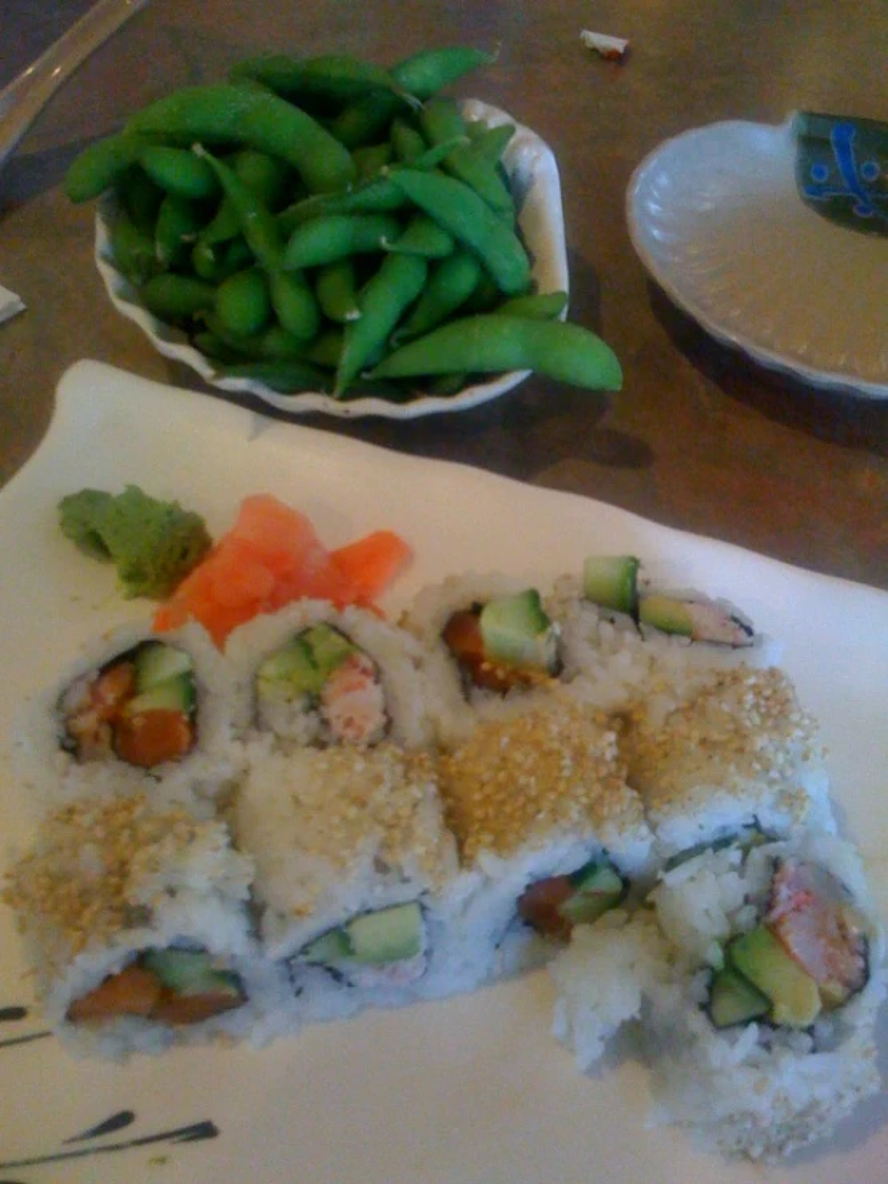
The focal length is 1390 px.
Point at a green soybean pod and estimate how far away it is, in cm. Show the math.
Location: (508, 351)
Opposite edges: (390, 354), (614, 354)
Apparent size = 614 - 390 = 224 px
True size ≈ 5.0 cm
Distance from the camera = focal length * true size / apparent size = 1390 * 5.0 / 224 = 31.0 cm
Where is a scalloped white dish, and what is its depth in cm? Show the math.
Location: (537, 241)
Opposite edges: (165, 356), (563, 231)
Apparent size = sqrt((563 - 165)^2 + (356 - 231)^2) = 417 px
True size ≈ 10.0 cm
Distance from the camera = focal length * true size / apparent size = 1390 * 10.0 / 417 = 33.3 cm
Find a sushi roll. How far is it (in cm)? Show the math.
Location: (742, 994)
Opposite edges: (585, 1067), (877, 923)
Apparent size = sqrt((877 - 585)^2 + (1067 - 923)^2) = 326 px
True size ≈ 5.8 cm
Distance from the camera = focal length * true size / apparent size = 1390 * 5.8 / 326 = 24.7 cm
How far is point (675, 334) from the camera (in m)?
0.368
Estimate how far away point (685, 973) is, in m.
0.254
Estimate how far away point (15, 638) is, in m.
0.289
